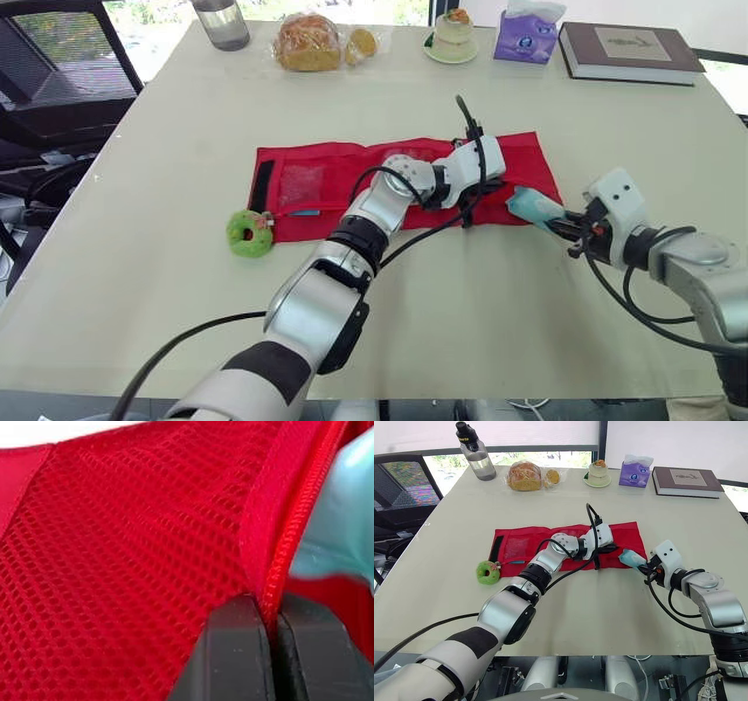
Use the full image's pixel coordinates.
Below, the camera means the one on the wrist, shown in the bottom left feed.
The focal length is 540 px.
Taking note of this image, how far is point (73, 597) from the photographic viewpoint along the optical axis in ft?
0.453

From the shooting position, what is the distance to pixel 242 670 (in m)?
0.067

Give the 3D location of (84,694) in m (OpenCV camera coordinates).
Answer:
(-0.023, 0.030, 0.122)

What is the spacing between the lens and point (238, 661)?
0.068 meters

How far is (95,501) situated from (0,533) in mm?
34

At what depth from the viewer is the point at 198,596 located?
0.118 metres

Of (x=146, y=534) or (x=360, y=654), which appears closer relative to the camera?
(x=360, y=654)

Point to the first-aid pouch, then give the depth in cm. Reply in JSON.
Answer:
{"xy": [88, 638], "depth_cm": 12.8}

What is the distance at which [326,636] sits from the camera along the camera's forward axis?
74mm

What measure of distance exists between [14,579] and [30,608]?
0.54 inches

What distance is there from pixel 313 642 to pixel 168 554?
6.5 cm

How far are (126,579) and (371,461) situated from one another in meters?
0.066

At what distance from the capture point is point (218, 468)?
0.140 metres

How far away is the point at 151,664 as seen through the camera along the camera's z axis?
0.118 meters

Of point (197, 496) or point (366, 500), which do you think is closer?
point (366, 500)

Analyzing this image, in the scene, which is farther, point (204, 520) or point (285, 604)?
point (204, 520)

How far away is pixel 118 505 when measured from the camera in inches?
6.00

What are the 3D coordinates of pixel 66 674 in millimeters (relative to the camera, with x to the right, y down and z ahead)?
(-28, 26, 127)
